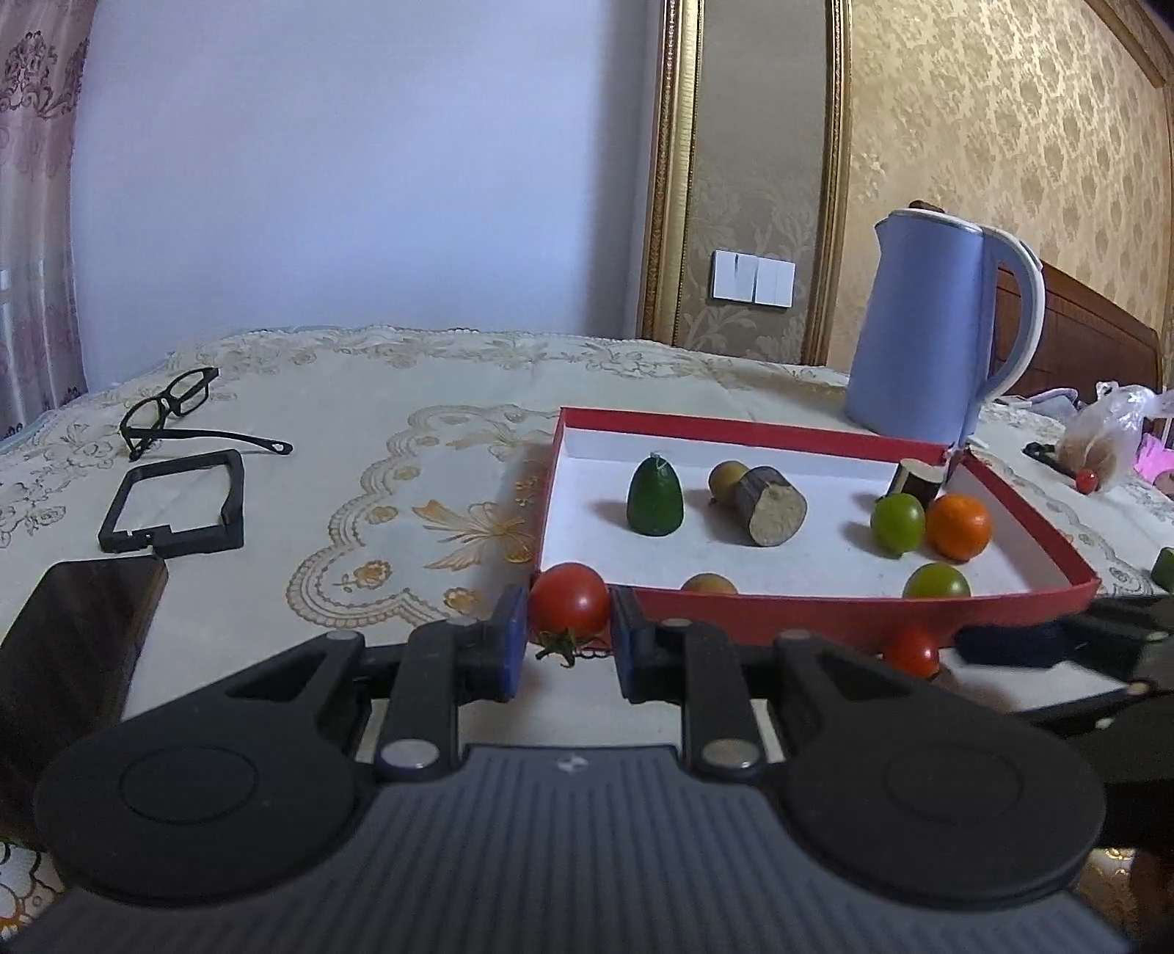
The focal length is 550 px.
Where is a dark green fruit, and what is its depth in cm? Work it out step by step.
Position in the image: (654, 494)
Edge pixels: (655, 453), (655, 536)
Apparent size = 536 - 453 = 83 px
Physical size ≈ 4.3 cm
Depth = focal length * physical size / apparent size = 550 * 4.3 / 83 = 28.5 cm
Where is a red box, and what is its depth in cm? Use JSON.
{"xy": [825, 581], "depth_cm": 25.2}
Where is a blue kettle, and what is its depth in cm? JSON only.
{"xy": [923, 379], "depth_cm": 43.8}
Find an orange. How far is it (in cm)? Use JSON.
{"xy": [955, 518], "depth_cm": 26.6}
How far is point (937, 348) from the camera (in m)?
0.424
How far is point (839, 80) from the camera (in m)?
0.793
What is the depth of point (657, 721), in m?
0.173
